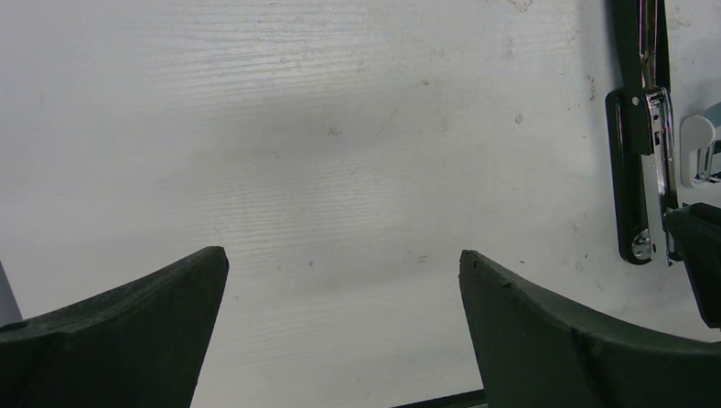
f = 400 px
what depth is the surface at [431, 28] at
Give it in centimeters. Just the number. 26.6
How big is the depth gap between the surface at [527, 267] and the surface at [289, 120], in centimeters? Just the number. 6.5
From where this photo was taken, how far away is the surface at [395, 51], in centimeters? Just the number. 26.5
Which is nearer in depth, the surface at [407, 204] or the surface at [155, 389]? surface at [155, 389]
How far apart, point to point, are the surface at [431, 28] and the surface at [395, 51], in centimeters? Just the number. 2.8
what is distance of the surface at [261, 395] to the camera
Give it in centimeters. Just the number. 31.8
